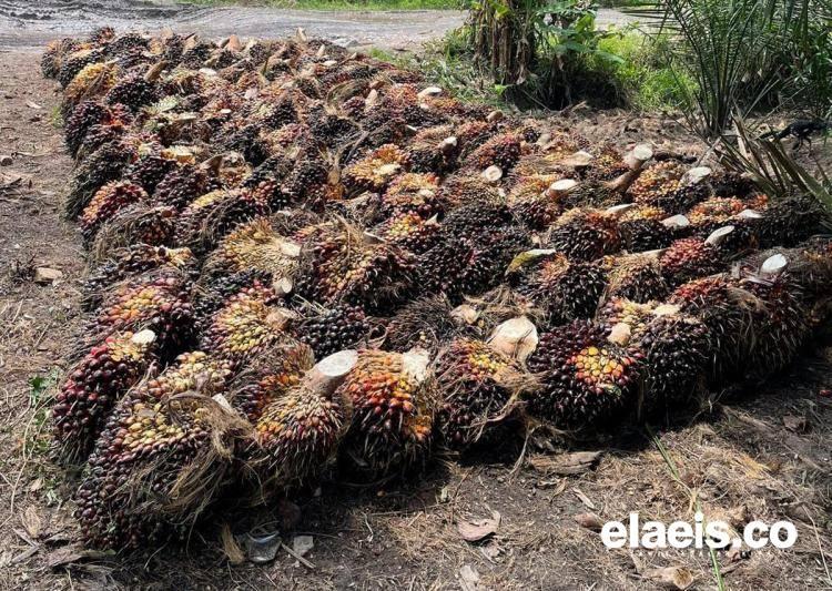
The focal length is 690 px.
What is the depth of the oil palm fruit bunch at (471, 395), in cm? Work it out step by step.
Opposite edges: (465, 338), (465, 450)
Actual size ≈ 36.7 cm
Size in the image = 450 - 338 = 112 px
Distance from the camera = focal length * actual size / size in the image = 690 * 36.7 / 112 = 226.1 cm
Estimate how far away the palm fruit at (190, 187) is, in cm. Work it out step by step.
Opposite edges: (156, 202), (209, 170)
Actual size ≈ 31.1 cm
Size in the image = sqrt((209 - 156)^2 + (202 - 170)^2) = 62 px
Distance from the camera = focal length * actual size / size in the image = 690 * 31.1 / 62 = 346.1 cm
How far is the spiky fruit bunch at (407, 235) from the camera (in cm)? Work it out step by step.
Opposite edges: (374, 227), (442, 237)
Actual size ≈ 29.4 cm
Size in the image = sqrt((442 - 374)^2 + (237 - 227)^2) = 69 px
Distance from the camera = focal length * actual size / size in the image = 690 * 29.4 / 69 = 294.0 cm
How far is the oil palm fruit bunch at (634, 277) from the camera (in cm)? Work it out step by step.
Opposite edges: (605, 290), (668, 290)
Actual size ≈ 24.4 cm
Size in the image = 668 - 605 = 63 px
Distance from the camera = focal length * actual size / size in the image = 690 * 24.4 / 63 = 267.2 cm
